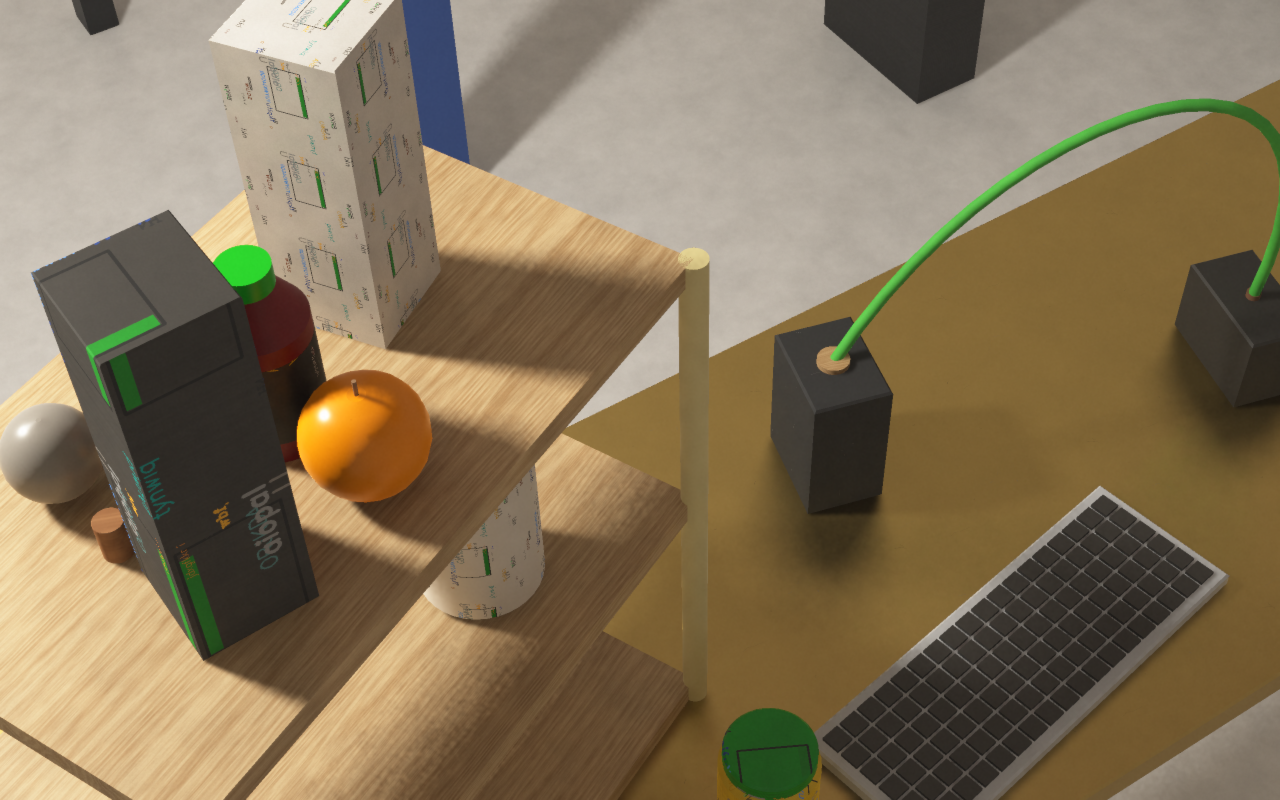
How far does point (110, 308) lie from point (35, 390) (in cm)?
29.0

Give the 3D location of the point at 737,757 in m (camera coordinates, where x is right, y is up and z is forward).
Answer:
(0.068, -0.249, 1.305)

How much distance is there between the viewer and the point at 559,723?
142.4cm

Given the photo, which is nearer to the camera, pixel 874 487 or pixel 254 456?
pixel 254 456

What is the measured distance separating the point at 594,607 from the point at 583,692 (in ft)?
0.787

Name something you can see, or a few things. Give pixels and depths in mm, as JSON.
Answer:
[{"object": "ball", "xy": [49, 454], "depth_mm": 961}, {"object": "keyboard", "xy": [1020, 660], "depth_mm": 1452}]

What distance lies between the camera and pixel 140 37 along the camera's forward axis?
328.1cm

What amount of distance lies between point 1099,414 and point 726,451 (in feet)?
1.082

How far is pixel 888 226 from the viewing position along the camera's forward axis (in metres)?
2.915

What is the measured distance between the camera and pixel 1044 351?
1.692 m

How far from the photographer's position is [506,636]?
1206 mm

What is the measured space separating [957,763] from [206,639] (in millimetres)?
672

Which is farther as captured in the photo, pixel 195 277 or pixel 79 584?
pixel 79 584

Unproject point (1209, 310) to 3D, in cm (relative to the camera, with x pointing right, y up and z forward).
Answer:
(49.9, 7.8, 163.9)

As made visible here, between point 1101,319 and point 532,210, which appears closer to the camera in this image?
point 532,210

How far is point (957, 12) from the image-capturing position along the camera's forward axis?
3.008 m

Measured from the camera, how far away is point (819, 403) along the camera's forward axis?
1482 mm

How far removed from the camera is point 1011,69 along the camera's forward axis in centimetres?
316.5
